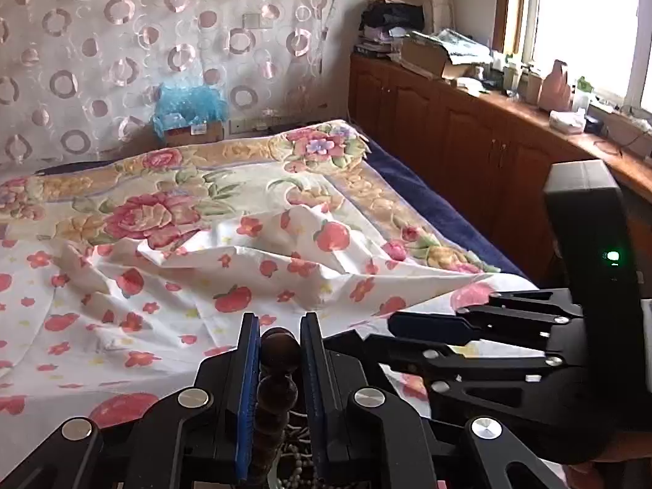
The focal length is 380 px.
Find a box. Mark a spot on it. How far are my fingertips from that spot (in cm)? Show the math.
Where the fingertips would meet: pixel (280, 329), depth: about 13.1 cm
Box: pixel (193, 134), depth: about 175.4 cm
Ahead = object depth - fingertip depth = 175.4 - 13.1 = 162.3 cm
Right of the fingertips: about -41.7 cm
Down from the fingertips: about -49.4 cm
Straight-line distance = sqrt(ahead^2 + right^2 + down^2) = sqrt(162.3^2 + (-41.7)^2 + (-49.4)^2) = 174.7 cm
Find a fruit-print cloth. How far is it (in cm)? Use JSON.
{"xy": [87, 293], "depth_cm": 74.3}
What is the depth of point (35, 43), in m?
1.39
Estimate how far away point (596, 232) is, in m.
0.09
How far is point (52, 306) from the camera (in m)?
0.71
